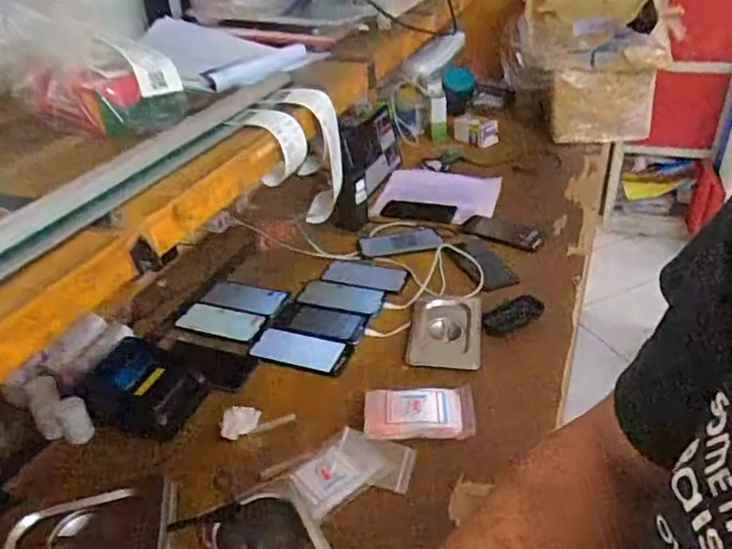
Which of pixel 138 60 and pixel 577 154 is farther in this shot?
pixel 577 154

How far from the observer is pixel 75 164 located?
0.720m

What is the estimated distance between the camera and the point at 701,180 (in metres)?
2.567

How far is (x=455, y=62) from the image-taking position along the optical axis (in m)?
1.761

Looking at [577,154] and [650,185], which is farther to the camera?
[650,185]

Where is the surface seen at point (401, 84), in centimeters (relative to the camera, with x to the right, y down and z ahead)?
(9.7, -51.8, 165.8)

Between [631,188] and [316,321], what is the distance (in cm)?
200.3

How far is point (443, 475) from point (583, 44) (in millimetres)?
1179

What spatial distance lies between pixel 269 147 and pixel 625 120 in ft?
3.728

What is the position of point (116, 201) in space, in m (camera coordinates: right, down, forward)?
(-0.245, -0.072, 0.598)

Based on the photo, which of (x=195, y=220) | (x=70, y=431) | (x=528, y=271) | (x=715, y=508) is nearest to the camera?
(x=715, y=508)

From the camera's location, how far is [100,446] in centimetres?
85.0

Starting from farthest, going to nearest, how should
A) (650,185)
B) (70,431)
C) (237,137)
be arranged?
(650,185)
(70,431)
(237,137)

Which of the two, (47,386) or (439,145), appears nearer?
(47,386)

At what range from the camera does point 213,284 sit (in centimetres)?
121.7

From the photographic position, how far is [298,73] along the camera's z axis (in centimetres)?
96.6

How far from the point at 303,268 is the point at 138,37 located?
0.511 meters

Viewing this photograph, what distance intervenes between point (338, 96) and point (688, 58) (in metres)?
1.559

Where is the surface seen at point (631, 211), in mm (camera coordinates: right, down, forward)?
(1149, -274, 2634)

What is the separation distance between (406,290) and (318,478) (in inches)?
17.22

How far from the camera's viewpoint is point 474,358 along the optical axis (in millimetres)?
944

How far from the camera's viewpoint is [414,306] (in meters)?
1.073

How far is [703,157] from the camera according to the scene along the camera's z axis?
2.531 m
